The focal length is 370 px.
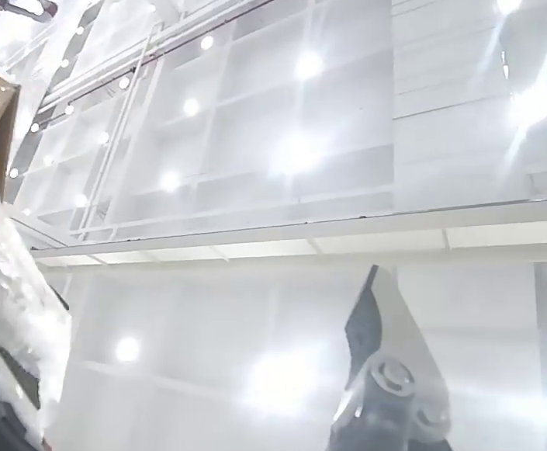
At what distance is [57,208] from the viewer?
24.374 ft

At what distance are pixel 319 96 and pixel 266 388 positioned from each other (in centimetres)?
510.2

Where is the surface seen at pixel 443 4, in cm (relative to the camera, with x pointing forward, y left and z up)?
(574.6, -234.8, 307.3)

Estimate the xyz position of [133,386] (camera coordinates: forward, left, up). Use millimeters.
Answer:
(6520, 2602, -3072)

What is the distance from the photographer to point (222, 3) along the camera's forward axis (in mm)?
7462

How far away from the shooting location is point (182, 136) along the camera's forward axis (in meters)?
7.69

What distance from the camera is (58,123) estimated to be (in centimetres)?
780.6

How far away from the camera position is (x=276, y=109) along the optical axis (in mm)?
7153

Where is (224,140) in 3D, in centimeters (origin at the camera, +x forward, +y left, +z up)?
(730.0, 94.9, 164.8)

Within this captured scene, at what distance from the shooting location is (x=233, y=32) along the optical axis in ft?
25.23

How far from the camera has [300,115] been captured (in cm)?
684.5

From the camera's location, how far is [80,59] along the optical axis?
7868mm

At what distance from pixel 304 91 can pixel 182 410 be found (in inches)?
237.82

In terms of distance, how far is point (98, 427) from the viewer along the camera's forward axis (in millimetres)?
6384
